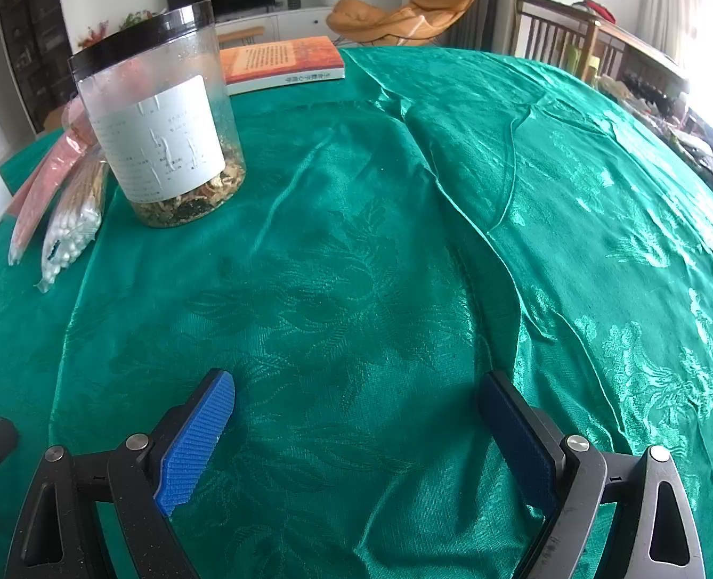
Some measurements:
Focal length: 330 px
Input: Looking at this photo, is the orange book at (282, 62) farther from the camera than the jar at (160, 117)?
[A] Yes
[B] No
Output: [A]
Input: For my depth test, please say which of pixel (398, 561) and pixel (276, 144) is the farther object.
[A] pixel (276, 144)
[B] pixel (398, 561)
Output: [A]
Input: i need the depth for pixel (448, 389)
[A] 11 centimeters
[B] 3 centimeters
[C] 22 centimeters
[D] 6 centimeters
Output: [A]
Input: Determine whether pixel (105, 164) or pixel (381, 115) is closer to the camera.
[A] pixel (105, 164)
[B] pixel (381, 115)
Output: [A]
